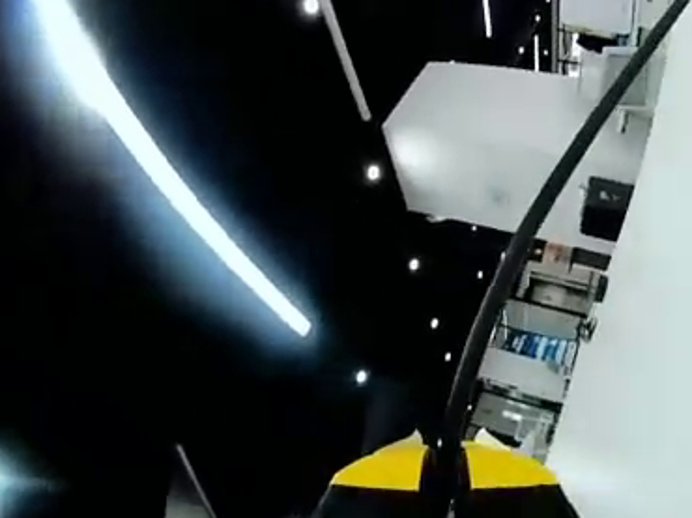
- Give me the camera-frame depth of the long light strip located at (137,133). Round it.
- 147 cm
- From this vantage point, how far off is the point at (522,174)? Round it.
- 261 cm
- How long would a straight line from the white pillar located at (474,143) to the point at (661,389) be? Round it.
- 262 cm
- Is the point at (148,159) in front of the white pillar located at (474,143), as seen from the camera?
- yep
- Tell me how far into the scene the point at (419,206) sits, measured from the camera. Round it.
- 357 cm
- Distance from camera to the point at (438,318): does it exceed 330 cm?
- yep
